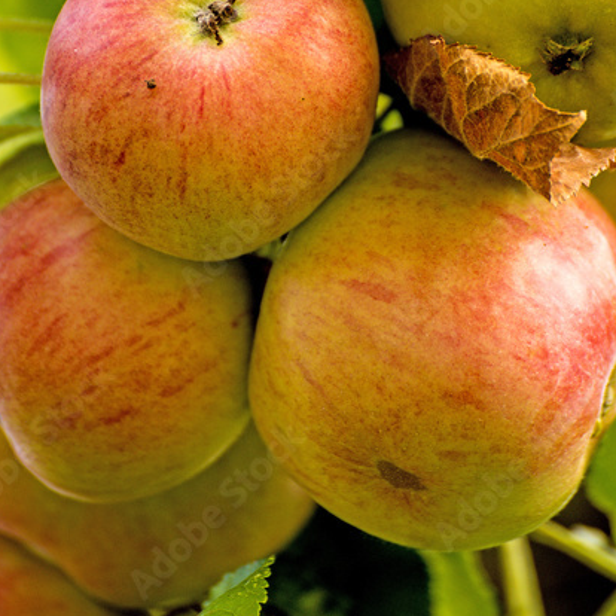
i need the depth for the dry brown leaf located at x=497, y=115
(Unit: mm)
~365 mm
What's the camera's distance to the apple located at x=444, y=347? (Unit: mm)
~363 mm
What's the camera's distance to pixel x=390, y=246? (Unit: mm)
~372 mm
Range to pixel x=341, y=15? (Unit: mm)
~369 mm
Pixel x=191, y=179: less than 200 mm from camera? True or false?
false
